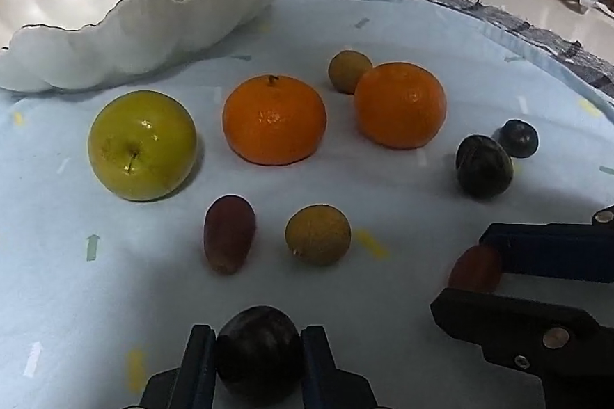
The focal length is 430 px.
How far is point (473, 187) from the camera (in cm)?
16.1
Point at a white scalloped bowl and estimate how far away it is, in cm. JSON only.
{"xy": [193, 21], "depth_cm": 22.6}
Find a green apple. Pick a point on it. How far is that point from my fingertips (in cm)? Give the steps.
Where the fingertips would meet: at (255, 341), depth ≈ 13.1 cm
Green apple: at (142, 145), depth ≈ 16.3 cm
Forward = object depth - fingertip depth = 16.3 - 13.1 = 3.2 cm
Right of the fingertips ≈ -4.5 cm
Down from the fingertips ≈ -6.8 cm
Distance = √(forward² + right² + down²) = √(3.2² + (-4.5)² + (-6.8)²) = 8.8 cm
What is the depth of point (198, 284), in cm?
15.2
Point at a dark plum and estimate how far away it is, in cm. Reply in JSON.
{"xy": [260, 364], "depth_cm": 11.0}
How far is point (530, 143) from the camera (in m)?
0.177
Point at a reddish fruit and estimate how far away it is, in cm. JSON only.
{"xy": [475, 268], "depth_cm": 12.8}
